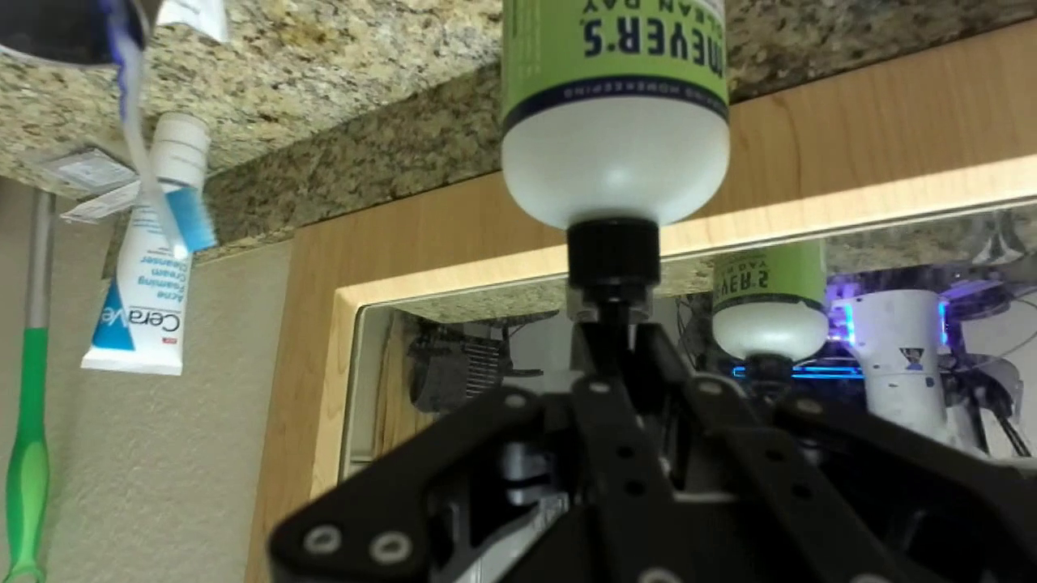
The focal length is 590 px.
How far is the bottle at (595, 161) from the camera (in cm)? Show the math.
Real span ≈ 6.3 cm
Edge pixels: (501, 161), (727, 161)
Span in the image = 727 - 501 = 226 px
Depth = focal length · real span / span in the image = 590 · 6.3 / 226 = 16.4 cm
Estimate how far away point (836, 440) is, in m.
0.112
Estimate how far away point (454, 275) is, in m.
0.366
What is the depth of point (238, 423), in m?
0.458
